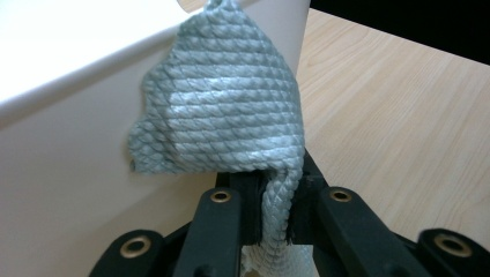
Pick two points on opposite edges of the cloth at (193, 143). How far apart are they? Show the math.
Physical size: about 5.5 cm
Opposite edges: (129, 149), (303, 135)
Size in the image = sqrt((303 - 129)^2 + (149 - 135)^2) = 175 px
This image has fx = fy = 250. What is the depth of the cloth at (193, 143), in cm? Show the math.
Depth = focal length * physical size / size in the image = 250 * 5.5 / 175 = 7.9 cm
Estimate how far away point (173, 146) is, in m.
0.077
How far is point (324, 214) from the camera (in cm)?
6.6
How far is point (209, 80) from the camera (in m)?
0.071
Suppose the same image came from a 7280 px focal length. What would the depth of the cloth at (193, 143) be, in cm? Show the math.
Depth = focal length * physical size / size in the image = 7280 * 5.5 / 175 = 228.8 cm
